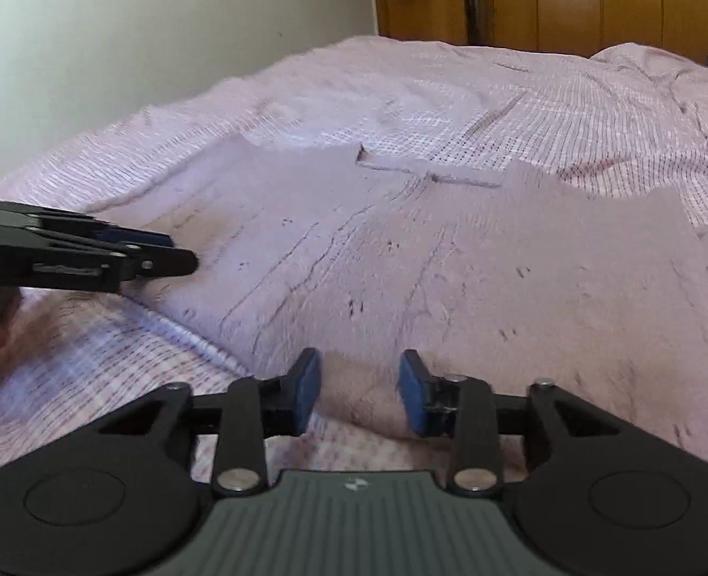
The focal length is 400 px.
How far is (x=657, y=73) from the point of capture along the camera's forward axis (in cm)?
75.0

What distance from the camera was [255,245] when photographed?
0.897ft

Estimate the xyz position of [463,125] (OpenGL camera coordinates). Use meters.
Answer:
(0.131, 0.197, -0.447)

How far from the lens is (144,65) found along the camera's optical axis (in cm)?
169.5

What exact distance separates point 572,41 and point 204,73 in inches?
91.21

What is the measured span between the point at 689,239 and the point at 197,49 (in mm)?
2471

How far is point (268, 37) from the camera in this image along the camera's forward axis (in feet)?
7.568

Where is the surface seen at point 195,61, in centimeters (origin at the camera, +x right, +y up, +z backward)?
(-93.0, 131.2, -194.0)

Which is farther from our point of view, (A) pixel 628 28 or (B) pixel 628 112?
(A) pixel 628 28

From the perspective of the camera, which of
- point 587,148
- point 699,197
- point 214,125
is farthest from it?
point 214,125

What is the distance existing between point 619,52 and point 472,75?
0.681 metres

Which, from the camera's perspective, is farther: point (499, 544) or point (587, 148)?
point (587, 148)

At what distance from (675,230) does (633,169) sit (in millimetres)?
124

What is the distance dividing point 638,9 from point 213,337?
9.363ft

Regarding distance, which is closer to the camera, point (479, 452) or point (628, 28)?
point (479, 452)

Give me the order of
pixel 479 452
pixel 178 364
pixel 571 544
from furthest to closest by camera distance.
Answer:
1. pixel 178 364
2. pixel 479 452
3. pixel 571 544

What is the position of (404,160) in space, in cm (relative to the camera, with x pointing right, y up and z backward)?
(4.8, 12.2, -37.2)

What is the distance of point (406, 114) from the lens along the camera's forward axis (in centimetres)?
51.3

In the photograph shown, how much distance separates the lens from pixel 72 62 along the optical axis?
4.461ft

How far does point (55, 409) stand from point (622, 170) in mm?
478

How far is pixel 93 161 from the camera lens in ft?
1.797

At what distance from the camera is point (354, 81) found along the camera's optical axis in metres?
0.756

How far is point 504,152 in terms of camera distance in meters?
0.374
